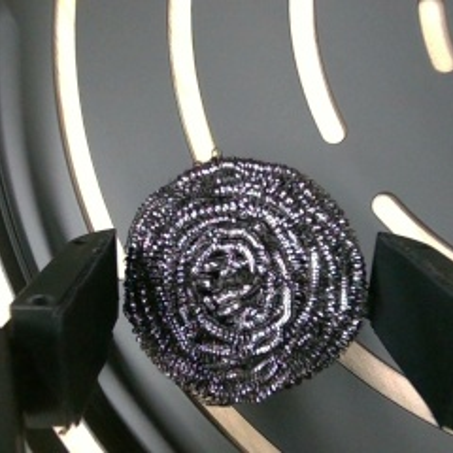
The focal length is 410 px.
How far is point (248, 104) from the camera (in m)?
0.134
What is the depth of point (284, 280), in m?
0.077
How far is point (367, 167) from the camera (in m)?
0.129
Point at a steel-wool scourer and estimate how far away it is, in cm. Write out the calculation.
Position in the image: (242, 278)
Edge pixels: (187, 170), (294, 384)
Apparent size = sqrt((294 - 187)**2 + (384 - 170)**2) = 239 px
Physical size ~ 4.6 cm
Distance = focal length * physical size / apparent size = 410 * 4.6 / 239 = 7.9 cm
